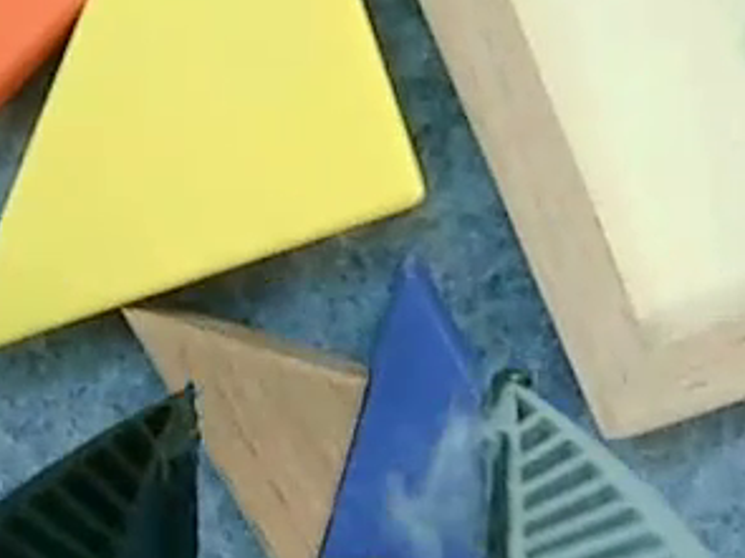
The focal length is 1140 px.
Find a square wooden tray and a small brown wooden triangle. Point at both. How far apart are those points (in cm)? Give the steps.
Square wooden tray: at (483, 11), depth ≈ 13.9 cm
Small brown wooden triangle: at (261, 435), depth ≈ 15.2 cm
Offset in the image plane ≈ 6.0 cm
Depth offset = 15.2 − 13.9 = 1.3 cm
Total distance = √(offset in the image plane² + depth offset²) = √(6.0² + 1.3²) = 6.1 cm
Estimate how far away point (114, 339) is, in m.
0.162
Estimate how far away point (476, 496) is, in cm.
14.8
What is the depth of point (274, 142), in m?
0.144
